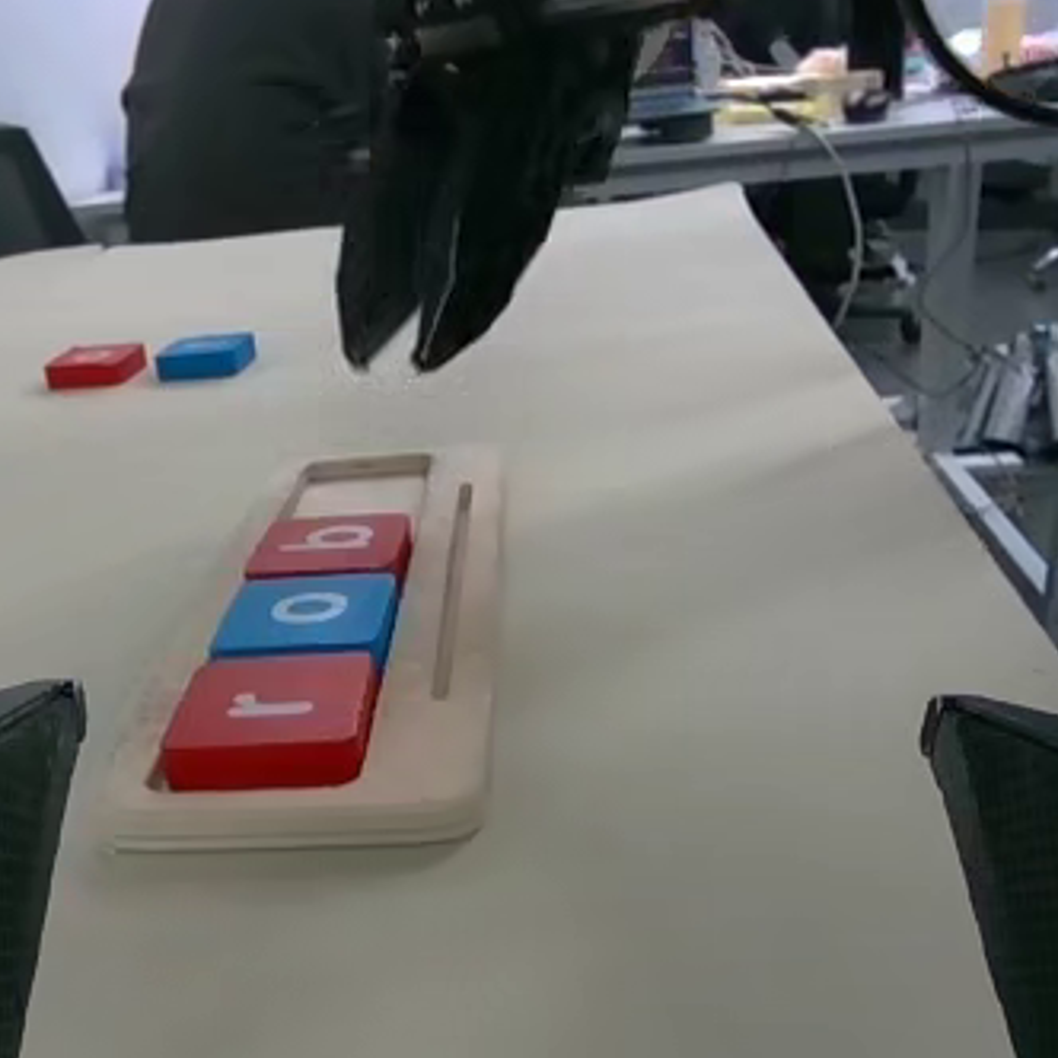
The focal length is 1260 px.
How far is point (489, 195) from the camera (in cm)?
27.7
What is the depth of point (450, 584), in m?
0.246
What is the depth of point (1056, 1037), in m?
0.083
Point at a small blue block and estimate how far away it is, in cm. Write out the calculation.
Position in the image: (205, 355)
Edges: (156, 361), (255, 353)
Size in pixels = √((255 − 156)² + (361 − 353)²) = 99 px
Real size ≈ 3.6 cm
Distance from the camera = focal length × real size ÷ size in pixels = 1260 × 3.6 ÷ 99 = 45.8 cm
